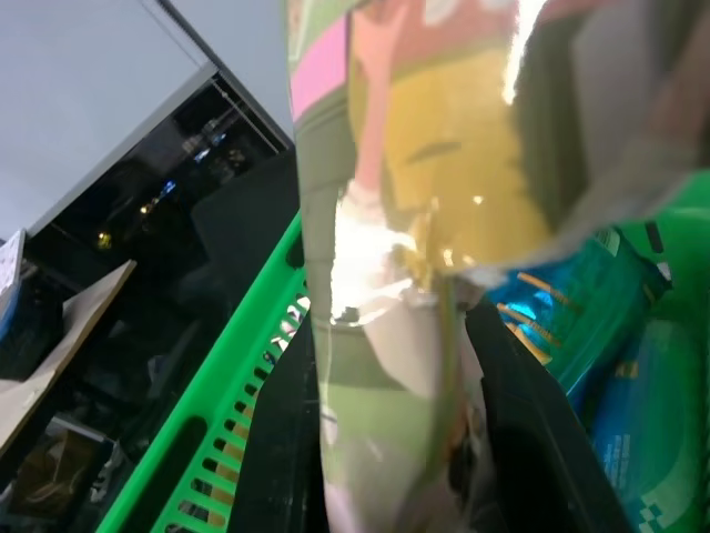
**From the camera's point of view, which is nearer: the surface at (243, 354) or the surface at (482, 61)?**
The surface at (482, 61).

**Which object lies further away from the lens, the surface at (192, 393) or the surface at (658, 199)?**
The surface at (192, 393).

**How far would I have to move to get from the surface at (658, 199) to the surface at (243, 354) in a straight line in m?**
0.287 m.

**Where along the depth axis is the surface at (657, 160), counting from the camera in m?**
0.050 m.

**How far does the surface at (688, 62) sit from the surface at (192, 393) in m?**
0.288 m.

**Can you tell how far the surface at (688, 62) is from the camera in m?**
0.048 m.

